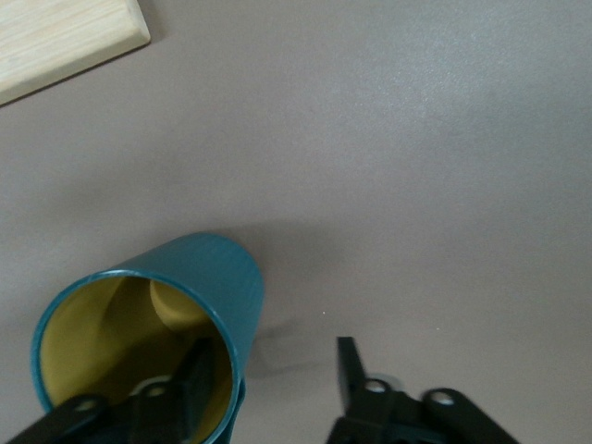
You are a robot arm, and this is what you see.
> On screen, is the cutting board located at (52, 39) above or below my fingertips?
above
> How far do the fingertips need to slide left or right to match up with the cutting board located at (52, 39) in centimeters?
12.1 centimetres to the left
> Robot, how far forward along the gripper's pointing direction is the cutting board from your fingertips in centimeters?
4.6 centimetres
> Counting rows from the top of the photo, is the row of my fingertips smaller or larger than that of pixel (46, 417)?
smaller
